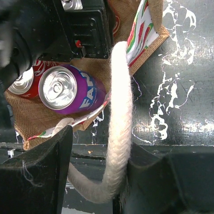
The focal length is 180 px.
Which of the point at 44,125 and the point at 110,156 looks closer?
the point at 110,156

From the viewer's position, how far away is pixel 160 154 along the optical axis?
30.7 centimetres

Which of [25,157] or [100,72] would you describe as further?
[100,72]

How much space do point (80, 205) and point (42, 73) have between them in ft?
0.935

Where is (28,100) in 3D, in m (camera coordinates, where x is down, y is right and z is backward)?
(-0.008, -0.112, -0.243)

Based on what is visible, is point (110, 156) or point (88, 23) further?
point (88, 23)

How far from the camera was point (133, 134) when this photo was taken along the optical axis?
30.9cm

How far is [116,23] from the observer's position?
27.2 cm

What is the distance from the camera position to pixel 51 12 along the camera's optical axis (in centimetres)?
14.5

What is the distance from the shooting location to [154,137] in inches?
11.75

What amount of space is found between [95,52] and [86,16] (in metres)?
0.038

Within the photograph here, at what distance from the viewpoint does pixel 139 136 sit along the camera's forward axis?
307 mm

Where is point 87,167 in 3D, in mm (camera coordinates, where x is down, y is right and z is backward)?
(123, -39, -350)

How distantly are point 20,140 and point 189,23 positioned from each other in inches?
16.02

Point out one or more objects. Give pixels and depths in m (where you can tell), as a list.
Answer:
- bag [36, 116]: 0.235 m
- white cord handle [118, 112]
- purple can [69, 91]: 0.209 m

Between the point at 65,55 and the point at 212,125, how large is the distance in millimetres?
234

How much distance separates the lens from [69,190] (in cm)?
36.7

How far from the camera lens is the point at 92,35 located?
0.556ft
